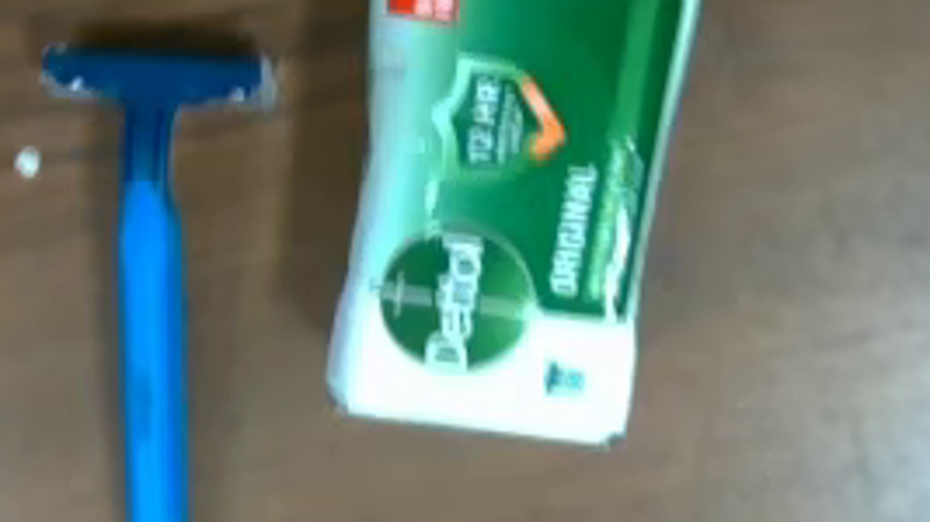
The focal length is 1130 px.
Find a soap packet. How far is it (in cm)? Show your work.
Pixel: (513, 193)
Endpoints: (363, 173), (653, 210)
Size in the image = sqrt((653 - 363)^2 + (210 - 173)^2) = 292 px
Physical size ≈ 5.1 cm
Distance = focal length * physical size / size in the image = 1130 * 5.1 / 292 = 19.7 cm
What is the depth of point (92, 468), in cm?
23.8
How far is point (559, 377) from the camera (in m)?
0.20
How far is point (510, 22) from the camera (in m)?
0.19
